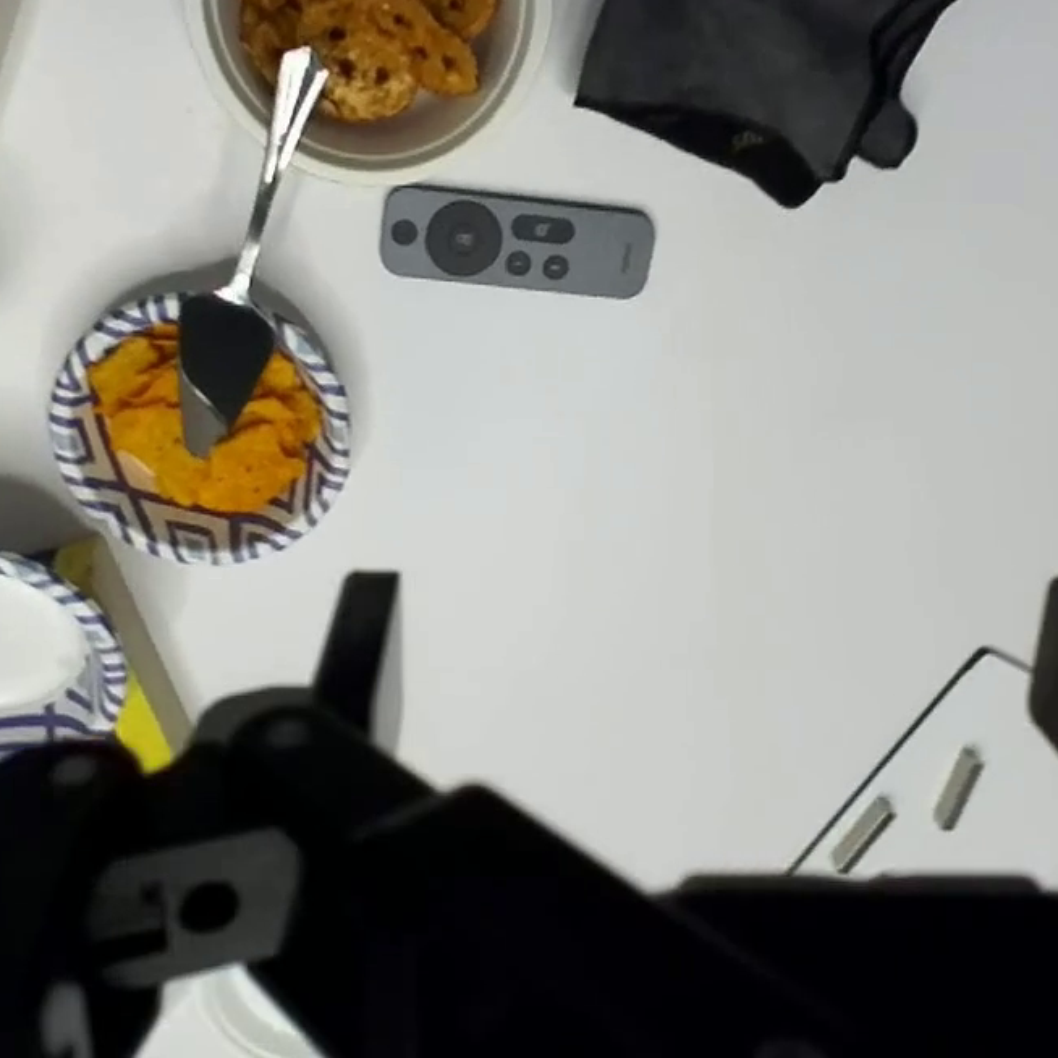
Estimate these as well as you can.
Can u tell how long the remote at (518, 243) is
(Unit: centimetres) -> ~14.0 centimeters.
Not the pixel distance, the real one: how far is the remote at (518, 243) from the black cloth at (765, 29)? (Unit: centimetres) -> ~15.3 centimeters.
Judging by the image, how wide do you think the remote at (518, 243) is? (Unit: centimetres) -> ~4.6 centimeters.
